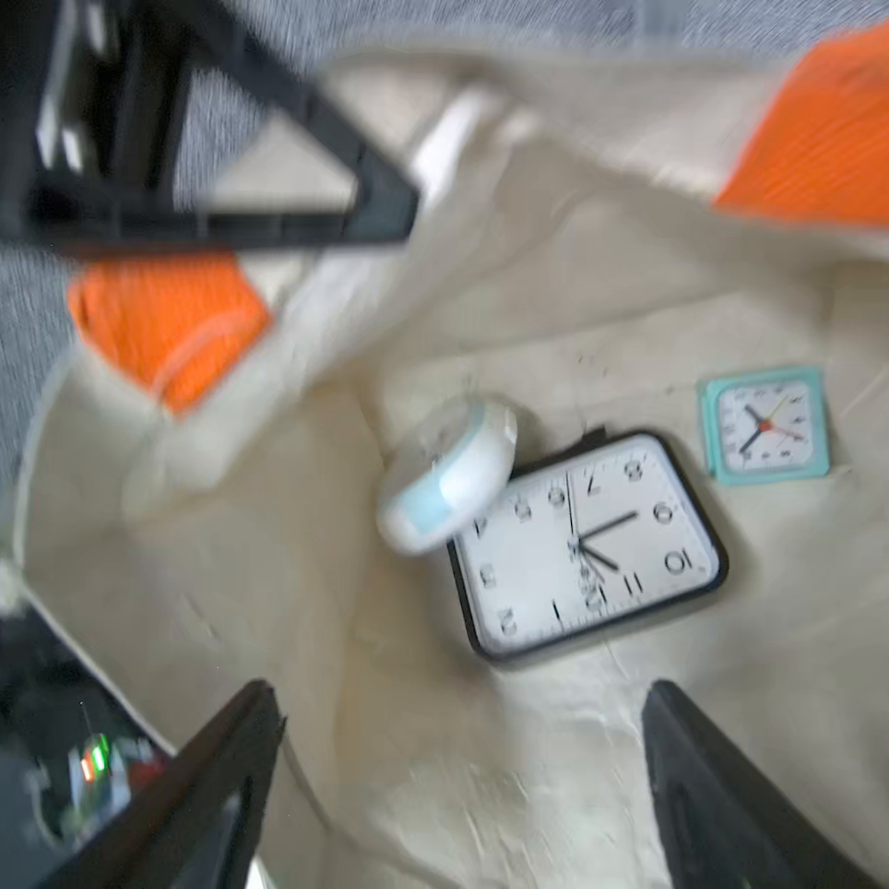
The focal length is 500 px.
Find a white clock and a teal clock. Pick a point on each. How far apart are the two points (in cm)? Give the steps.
White clock: pixel (596, 544), depth ≈ 29.9 cm
Teal clock: pixel (764, 412), depth ≈ 30.4 cm
Gap in the image plane ≈ 12.8 cm
Depth gap = 30.4 − 29.9 = 0.5 cm
Distance = √(gap in the image plane² + depth gap²) = √(12.8² + 0.5²) = 12.8 cm
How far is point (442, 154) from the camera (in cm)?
12.1
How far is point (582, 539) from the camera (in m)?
0.302
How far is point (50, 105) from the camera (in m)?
0.092
